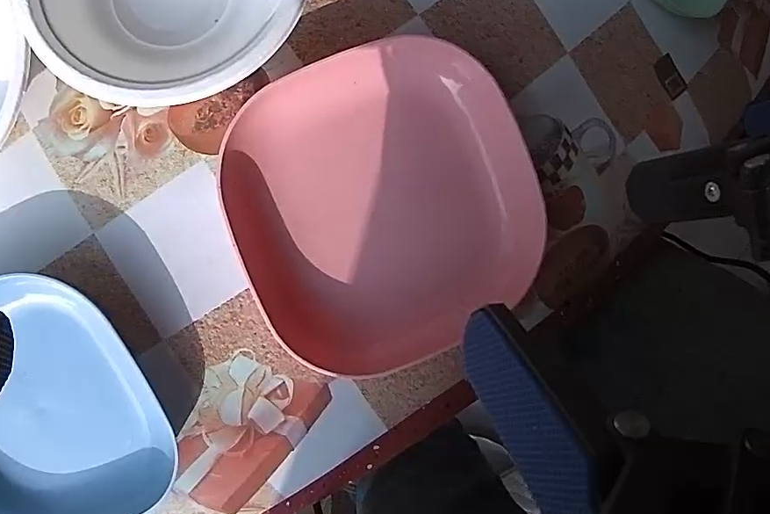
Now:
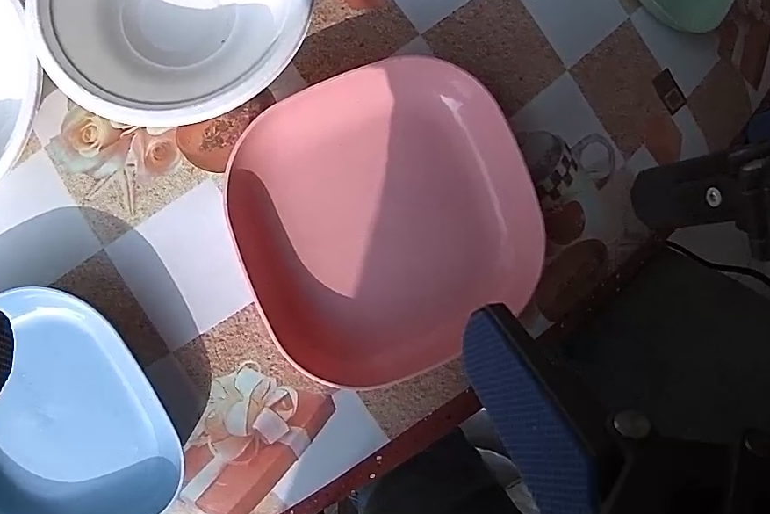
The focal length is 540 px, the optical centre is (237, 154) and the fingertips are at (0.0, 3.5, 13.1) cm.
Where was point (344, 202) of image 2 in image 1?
[340, 186]
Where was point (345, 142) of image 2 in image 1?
[341, 124]
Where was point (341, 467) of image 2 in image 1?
[338, 457]
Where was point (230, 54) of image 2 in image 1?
[223, 33]
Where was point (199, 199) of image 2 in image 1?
[192, 182]
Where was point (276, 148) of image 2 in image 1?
[270, 130]
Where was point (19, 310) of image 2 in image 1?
[9, 298]
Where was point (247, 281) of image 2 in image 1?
[241, 267]
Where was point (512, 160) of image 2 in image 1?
[512, 143]
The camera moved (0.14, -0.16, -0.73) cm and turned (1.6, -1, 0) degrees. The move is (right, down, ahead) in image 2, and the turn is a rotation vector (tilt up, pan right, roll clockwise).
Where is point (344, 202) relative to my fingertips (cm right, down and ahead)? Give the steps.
Match in image 1: (340, 186)
Lens distortion: small
Corrected for the turn = (340, 186) rotated by (-1.6, 1, 0) degrees = (350, 201)
Disparity in x = 350 - 344 = 6 px, too small to triangulate
Estimated depth ~ 25.5 cm
Right of the camera = (x - centre x) * depth / focal length = (344 - 237) * 25.5 / 540 = 5.1 cm
Down from the camera = (y - centre y) * depth / focal length = (202 - 154) * 25.5 / 540 = 2.3 cm
Offset = (right, down, depth) - fingertips = (5.1, 2.3, 25.5) - (0.0, 3.5, 13.1) = (5.1, -1.2, 12.4) cm
Would the fingertips close on that exact spot? no
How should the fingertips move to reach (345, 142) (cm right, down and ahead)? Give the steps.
Match in image 1: (341, 124)
Lens distortion: small
Corrected for the turn = (341, 124) rotated by (-1.6, 1, 0) degrees = (351, 139)
Disparity in x = 351 - 345 = 6 px, too small to triangulate
Estimated depth ~ 25.7 cm
Right of the camera = (x - centre x) * depth / focal length = (345 - 237) * 25.7 / 540 = 5.1 cm
Down from the camera = (y - centre y) * depth / focal length = (142 - 154) * 25.7 / 540 = -0.6 cm
Offset = (right, down, depth) - fingertips = (5.1, -0.6, 25.7) - (0.0, 3.5, 13.1) = (5.1, -4.1, 12.6) cm
Would the fingertips close on that exact spot? no
